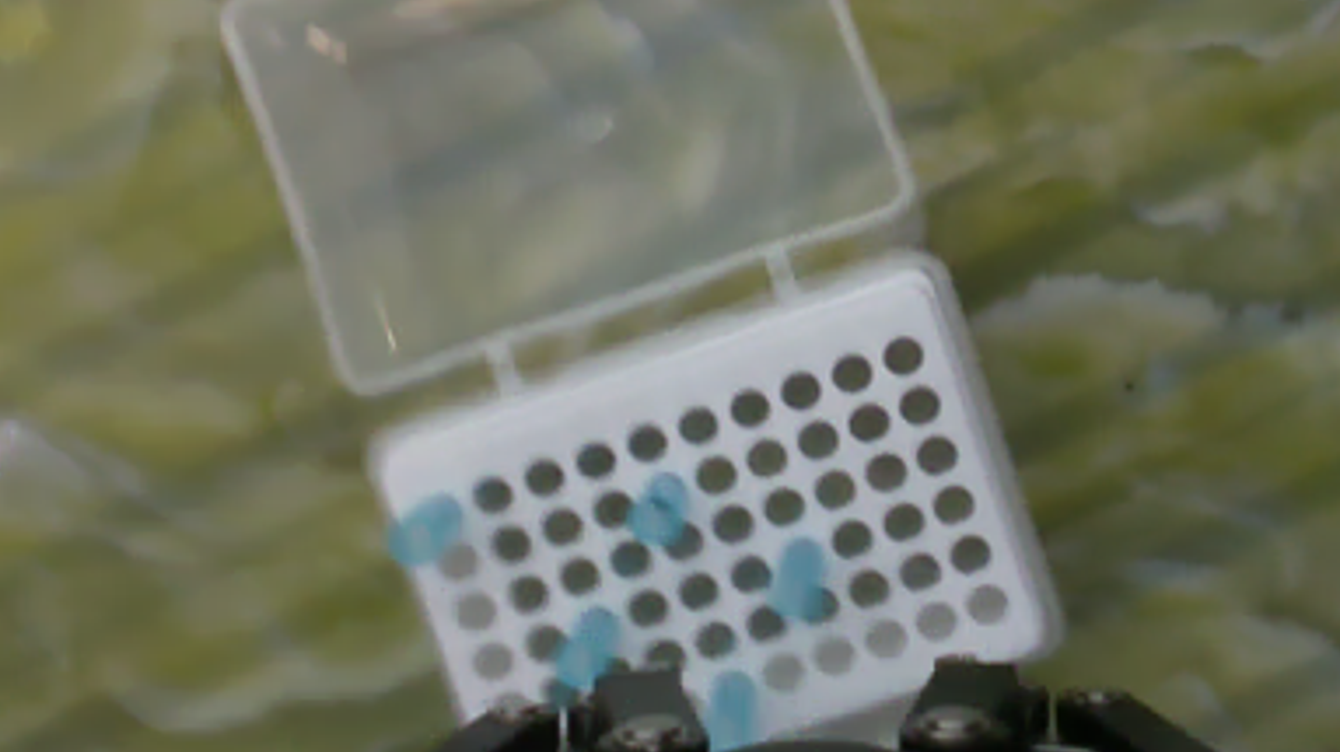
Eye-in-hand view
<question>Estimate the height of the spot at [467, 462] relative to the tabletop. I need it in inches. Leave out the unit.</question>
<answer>2.2</answer>
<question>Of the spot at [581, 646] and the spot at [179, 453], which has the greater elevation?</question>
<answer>spot at [581, 646]</answer>
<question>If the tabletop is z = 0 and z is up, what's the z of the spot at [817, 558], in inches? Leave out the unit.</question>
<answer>2.2</answer>
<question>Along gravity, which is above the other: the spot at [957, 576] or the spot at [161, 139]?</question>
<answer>spot at [957, 576]</answer>
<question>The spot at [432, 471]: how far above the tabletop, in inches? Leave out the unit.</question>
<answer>2.1</answer>
